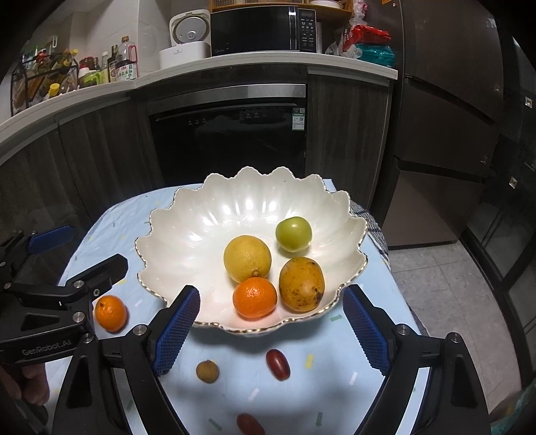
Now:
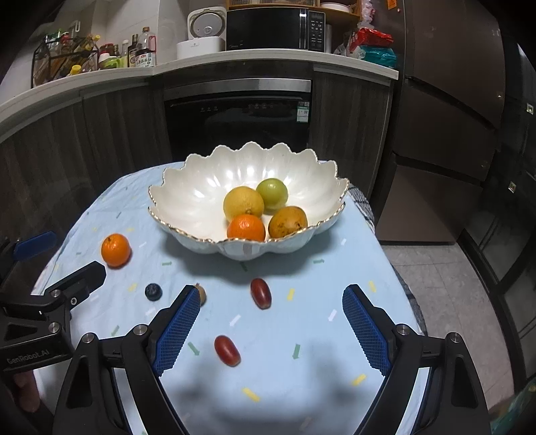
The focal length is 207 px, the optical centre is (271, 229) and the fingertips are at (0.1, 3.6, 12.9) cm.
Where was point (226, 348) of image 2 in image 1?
[249, 425]
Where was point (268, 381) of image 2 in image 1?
out of view
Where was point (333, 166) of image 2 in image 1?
[345, 199]
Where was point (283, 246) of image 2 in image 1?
[301, 321]
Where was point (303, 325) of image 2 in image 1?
[324, 393]
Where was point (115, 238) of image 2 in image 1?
[108, 301]
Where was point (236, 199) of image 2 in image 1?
[239, 259]
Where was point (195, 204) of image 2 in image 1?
[190, 250]
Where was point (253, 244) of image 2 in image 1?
[268, 328]
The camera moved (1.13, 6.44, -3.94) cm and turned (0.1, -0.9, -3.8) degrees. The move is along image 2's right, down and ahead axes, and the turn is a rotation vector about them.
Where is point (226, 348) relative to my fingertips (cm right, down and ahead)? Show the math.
Match in image 1: (249, 425)
Lens distortion: too large to triangulate
Estimated depth ~ 15.1 cm
Right of the camera ~ -3.8 cm
Down from the camera ~ 10.1 cm
Offset = (right, down, depth) - fingertips = (-3.8, 10.1, 15.1) - (0.1, 3.6, 12.9) = (-3.9, 6.5, 2.2) cm
Between the fingers? no
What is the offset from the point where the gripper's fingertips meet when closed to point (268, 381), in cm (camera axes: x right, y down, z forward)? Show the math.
Match in image 1: out of view, so can't triangulate
Estimated depth ~ 13.9 cm
Right of the camera ~ -0.3 cm
Down from the camera ~ 12.7 cm
Offset = (right, down, depth) - fingertips = (-0.3, 12.7, 13.9) - (0.1, 3.6, 12.9) = (-0.4, 9.1, 1.0) cm
Between the fingers? no
